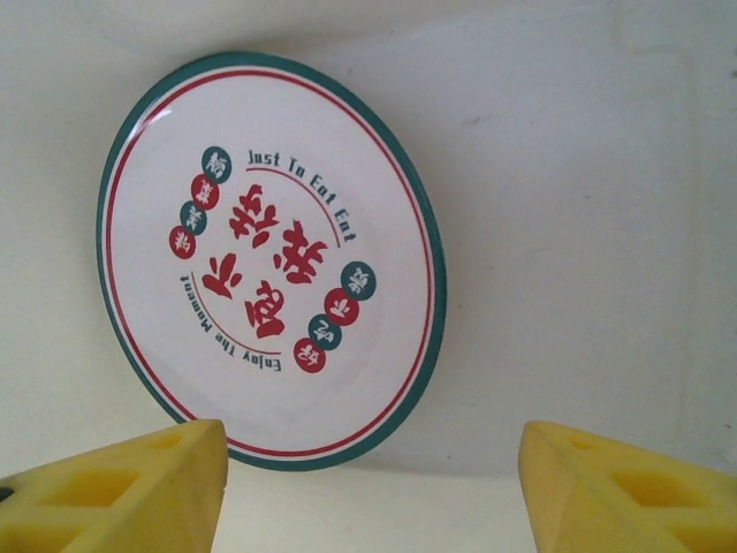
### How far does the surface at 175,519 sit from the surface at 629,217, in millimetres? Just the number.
164

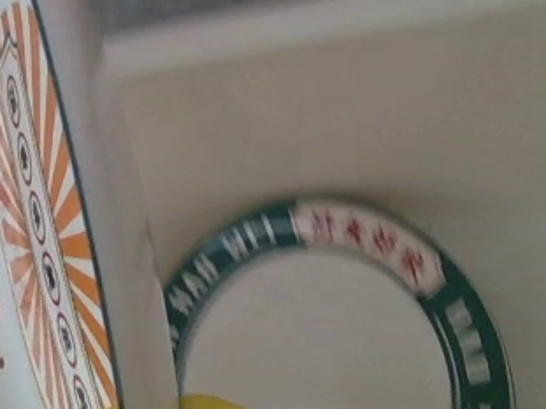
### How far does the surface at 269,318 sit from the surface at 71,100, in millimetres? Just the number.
276

